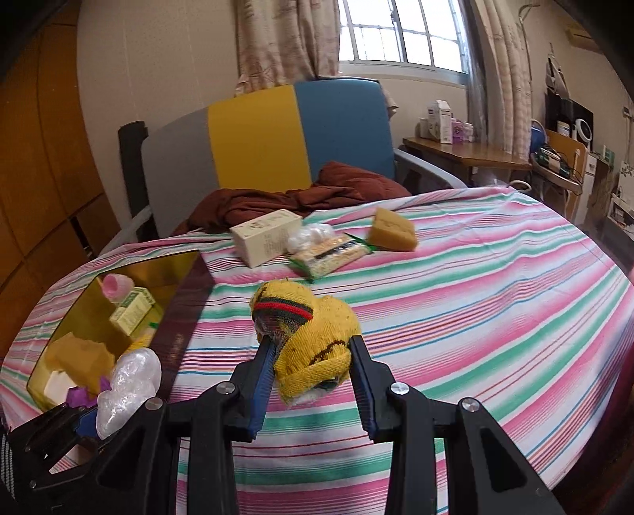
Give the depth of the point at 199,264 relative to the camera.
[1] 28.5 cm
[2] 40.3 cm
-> 1
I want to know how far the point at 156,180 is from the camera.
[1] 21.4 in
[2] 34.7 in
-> 2
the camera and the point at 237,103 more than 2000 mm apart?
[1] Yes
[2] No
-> 2
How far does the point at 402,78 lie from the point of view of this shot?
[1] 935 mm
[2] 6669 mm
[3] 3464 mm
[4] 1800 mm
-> 1
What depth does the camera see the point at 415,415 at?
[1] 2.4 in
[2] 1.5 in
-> 1
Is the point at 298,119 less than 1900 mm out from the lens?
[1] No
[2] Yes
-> 2
